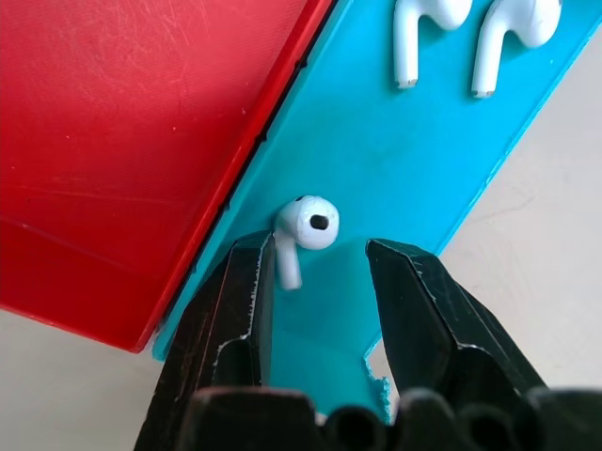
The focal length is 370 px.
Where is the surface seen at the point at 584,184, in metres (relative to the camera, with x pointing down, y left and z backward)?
(-0.013, -0.097, -0.125)

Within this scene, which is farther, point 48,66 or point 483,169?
point 483,169

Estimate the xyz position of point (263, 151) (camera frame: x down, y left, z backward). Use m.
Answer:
(-0.015, 0.007, -0.078)

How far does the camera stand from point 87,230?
100 mm

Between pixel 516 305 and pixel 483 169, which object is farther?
pixel 516 305

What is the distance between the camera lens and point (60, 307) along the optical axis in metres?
0.084

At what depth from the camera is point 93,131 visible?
0.092 meters

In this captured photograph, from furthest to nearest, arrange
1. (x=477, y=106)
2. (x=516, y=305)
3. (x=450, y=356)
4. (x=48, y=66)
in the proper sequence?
(x=516, y=305)
(x=477, y=106)
(x=48, y=66)
(x=450, y=356)

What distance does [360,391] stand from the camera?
0.112 meters

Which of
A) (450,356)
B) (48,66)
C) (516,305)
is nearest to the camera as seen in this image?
(450,356)

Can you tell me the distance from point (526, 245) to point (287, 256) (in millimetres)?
86

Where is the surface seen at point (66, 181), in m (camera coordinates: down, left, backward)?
(-0.011, 0.060, -0.095)

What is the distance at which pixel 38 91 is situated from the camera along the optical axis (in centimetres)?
8.7

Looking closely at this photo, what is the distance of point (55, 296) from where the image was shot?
86 millimetres

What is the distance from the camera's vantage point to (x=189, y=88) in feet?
0.303

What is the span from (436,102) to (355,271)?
55mm

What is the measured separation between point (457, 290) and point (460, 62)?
6.8 centimetres

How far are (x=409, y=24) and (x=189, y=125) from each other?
0.202 feet

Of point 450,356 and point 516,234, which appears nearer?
point 450,356

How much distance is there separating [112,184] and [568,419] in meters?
0.104

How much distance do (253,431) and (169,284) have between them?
0.142 feet

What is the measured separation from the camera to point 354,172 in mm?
107

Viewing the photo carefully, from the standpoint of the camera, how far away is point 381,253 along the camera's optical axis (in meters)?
0.102
